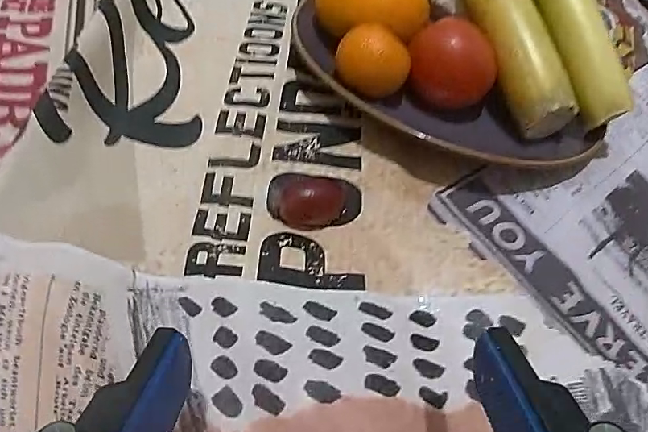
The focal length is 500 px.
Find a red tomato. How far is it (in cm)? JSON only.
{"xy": [456, 68], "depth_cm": 22.9}
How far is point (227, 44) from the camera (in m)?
0.272
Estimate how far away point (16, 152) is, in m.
0.178
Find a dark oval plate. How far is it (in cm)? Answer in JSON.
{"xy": [483, 133], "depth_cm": 24.8}
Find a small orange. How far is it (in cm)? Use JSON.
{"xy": [371, 57], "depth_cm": 22.4}
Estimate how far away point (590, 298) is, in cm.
19.5
